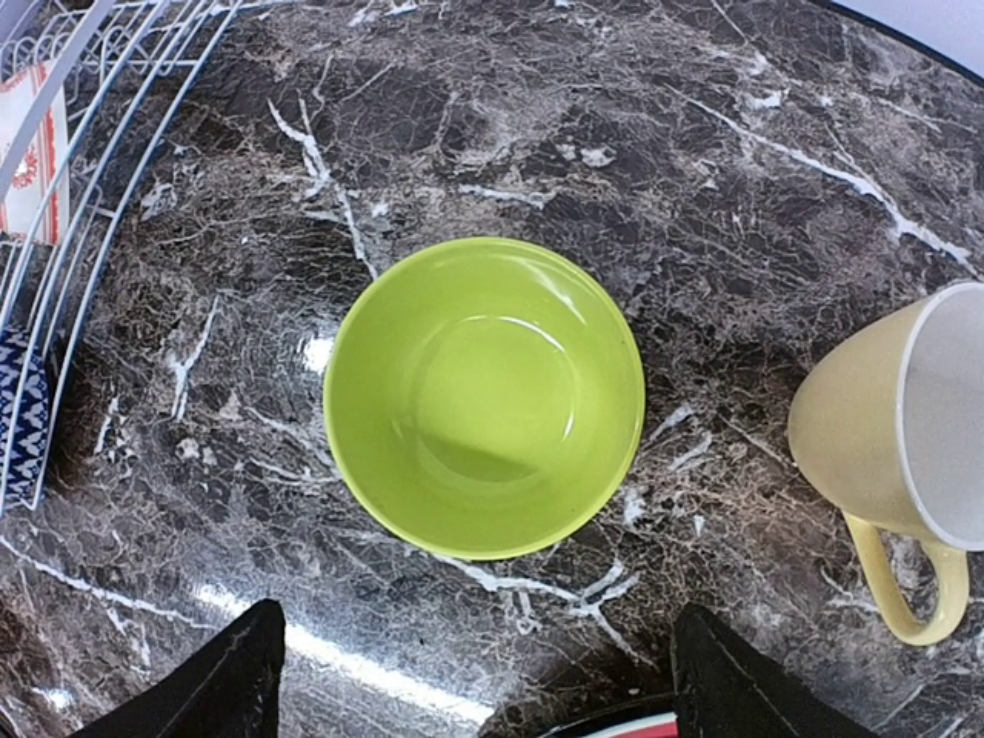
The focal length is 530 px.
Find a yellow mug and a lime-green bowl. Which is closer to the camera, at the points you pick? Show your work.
Yellow mug: at (886, 415), depth ≈ 11.5 cm
Lime-green bowl: at (486, 388), depth ≈ 21.8 cm
Depths: 11.5 < 21.8
Closer to the camera: yellow mug
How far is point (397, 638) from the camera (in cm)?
22.2
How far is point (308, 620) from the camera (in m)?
0.23
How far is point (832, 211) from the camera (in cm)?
21.6
